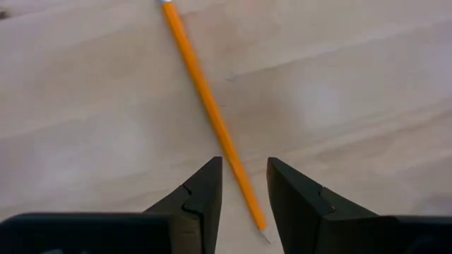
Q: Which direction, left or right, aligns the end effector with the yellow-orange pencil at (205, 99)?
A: left
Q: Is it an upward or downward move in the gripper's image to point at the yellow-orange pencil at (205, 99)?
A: up
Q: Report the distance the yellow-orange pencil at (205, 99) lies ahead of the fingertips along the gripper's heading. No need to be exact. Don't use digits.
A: five centimetres
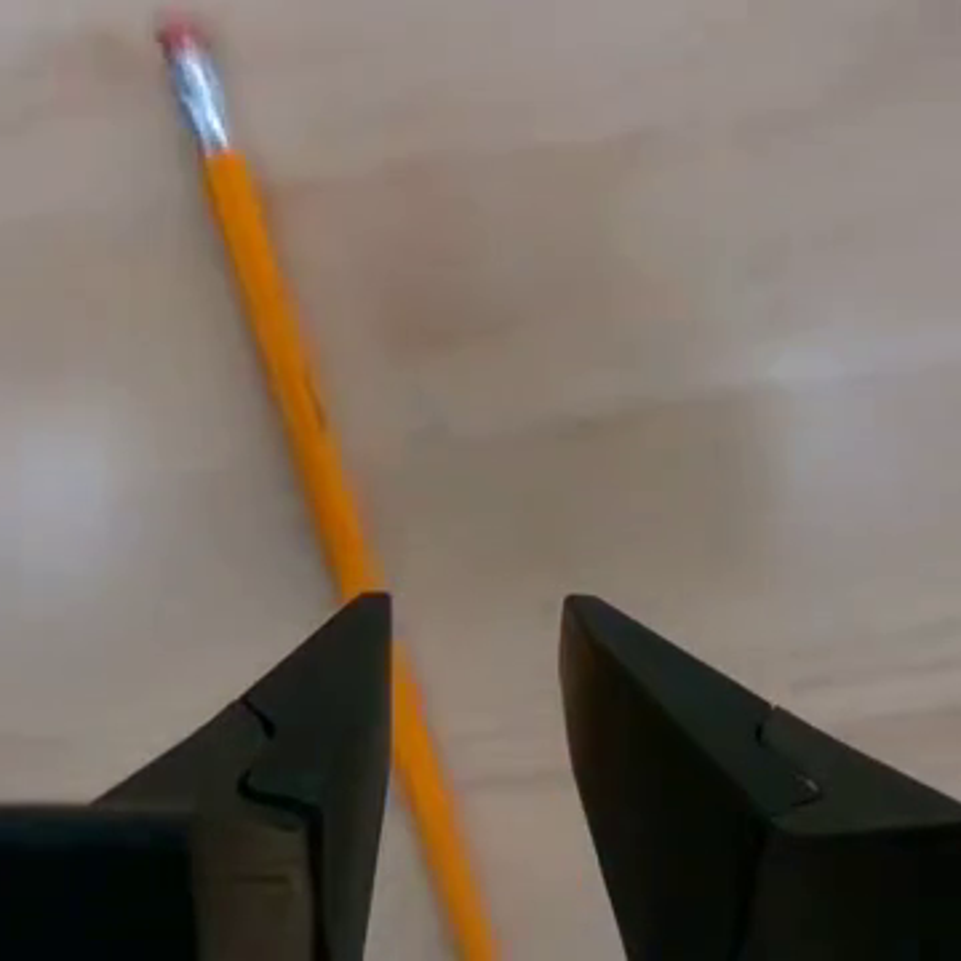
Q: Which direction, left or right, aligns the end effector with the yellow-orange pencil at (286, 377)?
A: left
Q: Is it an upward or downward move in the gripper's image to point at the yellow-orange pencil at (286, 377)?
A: up
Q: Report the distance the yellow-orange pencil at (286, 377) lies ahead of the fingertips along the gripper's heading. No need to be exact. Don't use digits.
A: five centimetres
